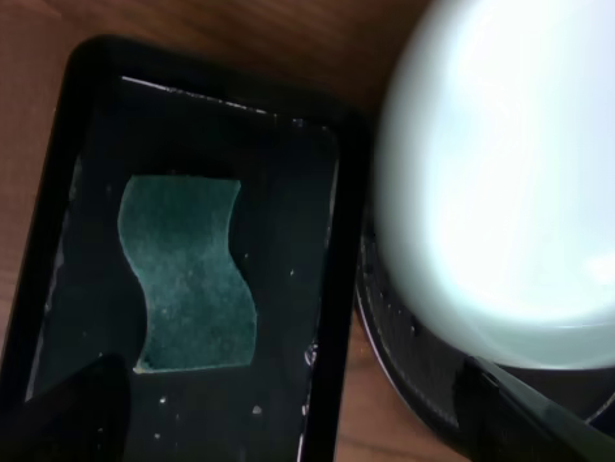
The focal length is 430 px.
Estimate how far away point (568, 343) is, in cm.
19.1
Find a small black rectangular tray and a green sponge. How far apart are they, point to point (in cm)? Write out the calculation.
Small black rectangular tray: at (44, 240), depth ≈ 24.6 cm
Green sponge: at (186, 274), depth ≈ 26.9 cm
Gap in the image plane ≈ 8.1 cm
Depth gap = 26.9 - 24.6 = 2.3 cm
Distance = √(gap in the image plane² + depth gap²) = √(8.1² + 2.3²) = 8.4 cm
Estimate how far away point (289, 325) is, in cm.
29.1
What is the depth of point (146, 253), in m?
0.264
